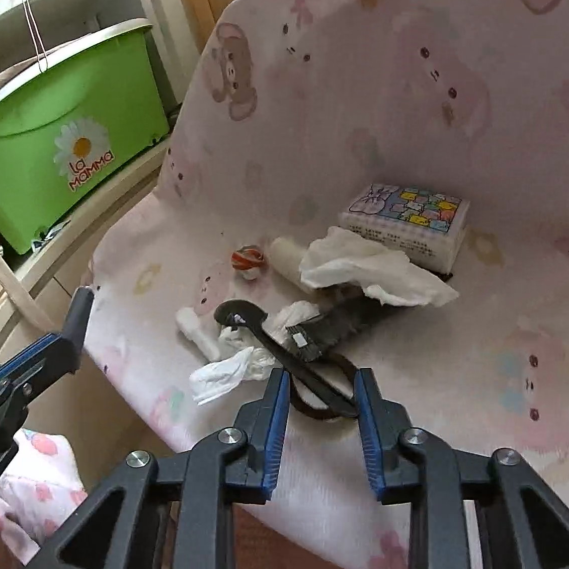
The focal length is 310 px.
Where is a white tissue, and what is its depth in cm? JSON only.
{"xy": [341, 257], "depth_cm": 15.5}
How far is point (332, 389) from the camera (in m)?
0.132
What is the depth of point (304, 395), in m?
0.141
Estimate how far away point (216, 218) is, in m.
0.267
